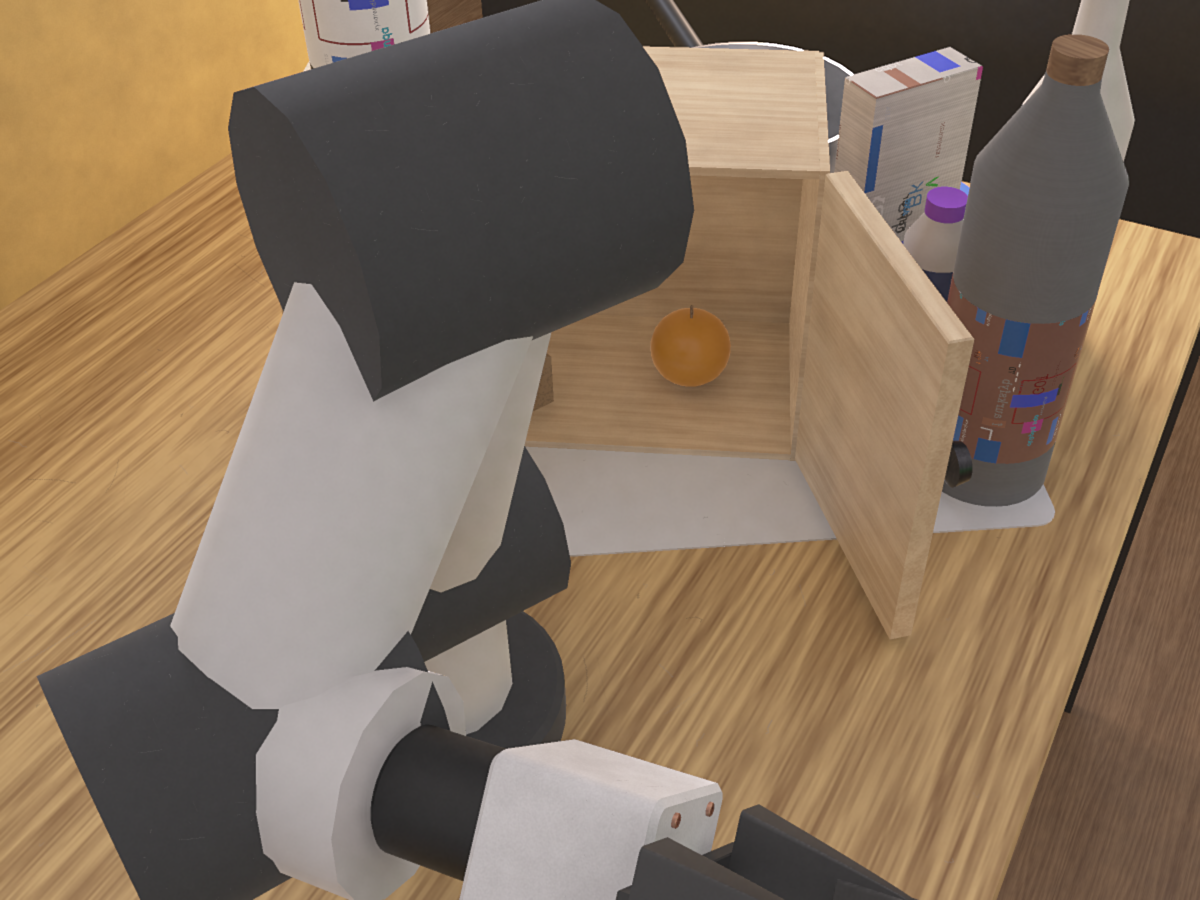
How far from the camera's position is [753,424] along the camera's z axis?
0.958 meters

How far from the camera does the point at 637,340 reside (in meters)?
1.035

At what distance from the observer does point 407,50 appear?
419 millimetres

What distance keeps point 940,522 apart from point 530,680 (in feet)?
1.023

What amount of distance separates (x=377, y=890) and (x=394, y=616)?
10.0 centimetres

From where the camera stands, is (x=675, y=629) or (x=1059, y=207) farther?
(x=675, y=629)

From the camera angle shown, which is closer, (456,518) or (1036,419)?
(456,518)

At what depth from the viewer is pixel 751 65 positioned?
88.3 centimetres

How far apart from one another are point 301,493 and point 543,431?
0.521 meters

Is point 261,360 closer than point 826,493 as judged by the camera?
No

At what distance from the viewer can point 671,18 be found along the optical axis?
1197mm

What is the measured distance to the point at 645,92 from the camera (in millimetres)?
426

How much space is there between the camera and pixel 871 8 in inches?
54.24

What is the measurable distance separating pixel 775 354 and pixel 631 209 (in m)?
0.601

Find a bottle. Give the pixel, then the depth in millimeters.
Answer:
(1034, 270), 771 millimeters

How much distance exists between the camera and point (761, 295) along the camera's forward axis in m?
1.032

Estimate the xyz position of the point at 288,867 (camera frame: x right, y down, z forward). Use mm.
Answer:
(-109, 147, 463)

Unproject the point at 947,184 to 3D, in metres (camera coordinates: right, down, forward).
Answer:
(0.280, -0.214, 1.062)
